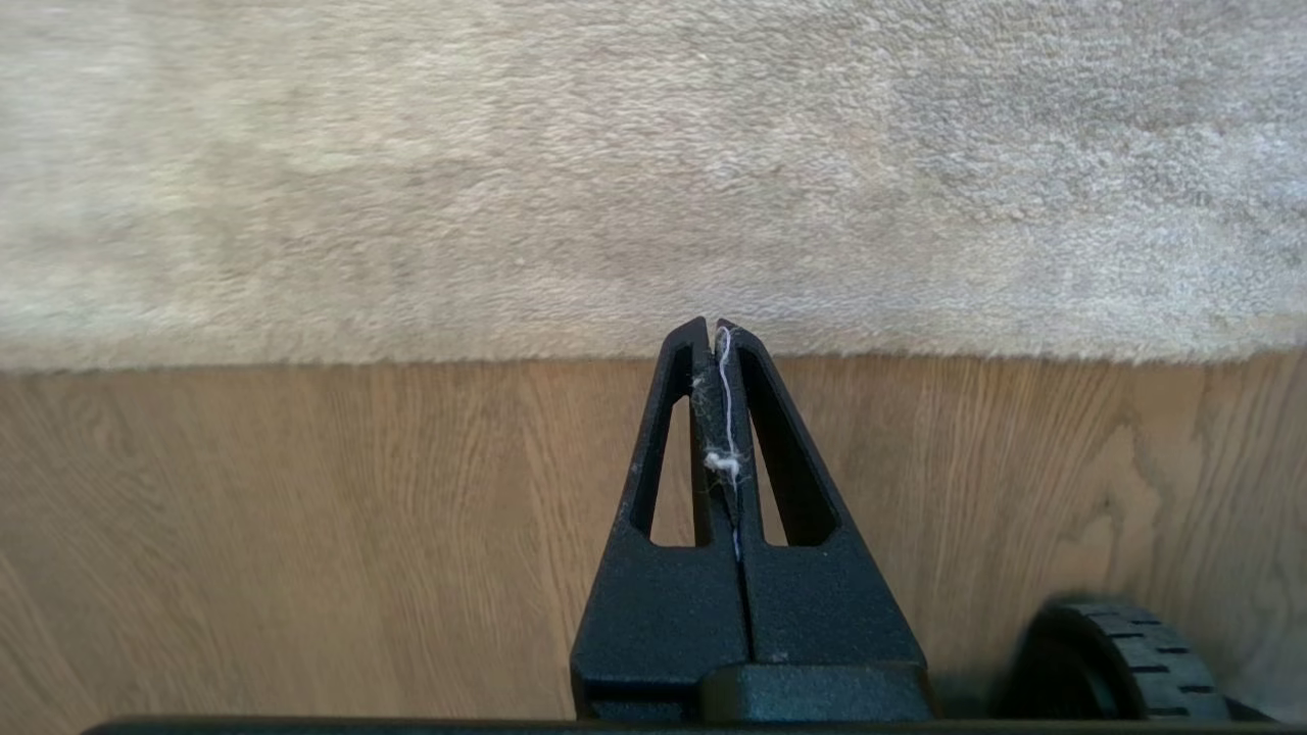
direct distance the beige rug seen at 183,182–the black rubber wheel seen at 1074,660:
64.4 cm
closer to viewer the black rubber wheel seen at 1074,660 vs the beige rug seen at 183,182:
the beige rug
